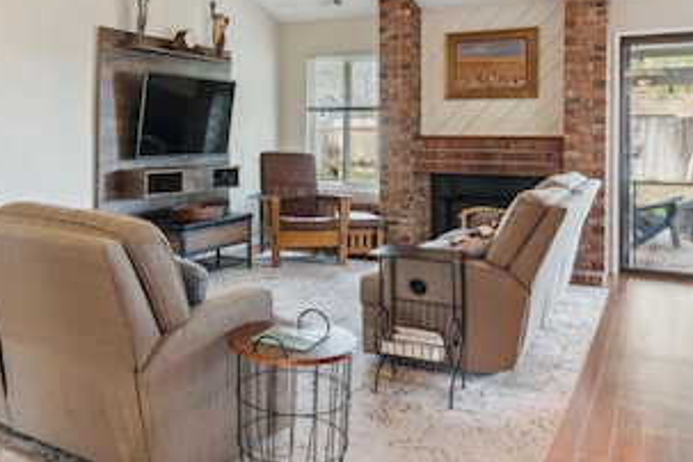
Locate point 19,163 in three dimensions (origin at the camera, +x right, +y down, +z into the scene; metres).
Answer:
(-2.34, -0.47, 4.48)

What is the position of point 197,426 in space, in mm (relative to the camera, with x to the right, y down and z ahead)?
(-529, 670, 2381)

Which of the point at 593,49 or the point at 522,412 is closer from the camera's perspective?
the point at 522,412

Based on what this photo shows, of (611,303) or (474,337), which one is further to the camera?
(611,303)

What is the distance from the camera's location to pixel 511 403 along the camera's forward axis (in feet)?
11.5

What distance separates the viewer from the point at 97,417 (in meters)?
2.33

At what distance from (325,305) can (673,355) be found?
216 cm

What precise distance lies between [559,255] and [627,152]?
3.09 metres

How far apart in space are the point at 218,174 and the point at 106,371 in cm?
451

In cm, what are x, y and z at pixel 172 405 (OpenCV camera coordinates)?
(-59, 57, 225)

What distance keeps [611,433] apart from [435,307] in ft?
3.08

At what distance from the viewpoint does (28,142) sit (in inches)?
179

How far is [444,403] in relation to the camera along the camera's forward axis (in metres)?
3.44

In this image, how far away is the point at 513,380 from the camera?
12.5 feet

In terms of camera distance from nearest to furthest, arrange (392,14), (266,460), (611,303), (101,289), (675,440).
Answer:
(101,289), (266,460), (675,440), (611,303), (392,14)

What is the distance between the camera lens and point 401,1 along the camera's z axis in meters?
6.67

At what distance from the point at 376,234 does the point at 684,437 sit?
377cm

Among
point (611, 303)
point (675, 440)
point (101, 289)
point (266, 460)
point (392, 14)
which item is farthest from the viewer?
point (392, 14)

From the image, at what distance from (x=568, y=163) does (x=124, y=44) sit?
4055 millimetres

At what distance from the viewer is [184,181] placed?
20.1ft

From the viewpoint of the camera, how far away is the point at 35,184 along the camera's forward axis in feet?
15.2

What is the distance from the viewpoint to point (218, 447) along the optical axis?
2.51m

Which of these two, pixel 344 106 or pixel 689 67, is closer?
pixel 689 67
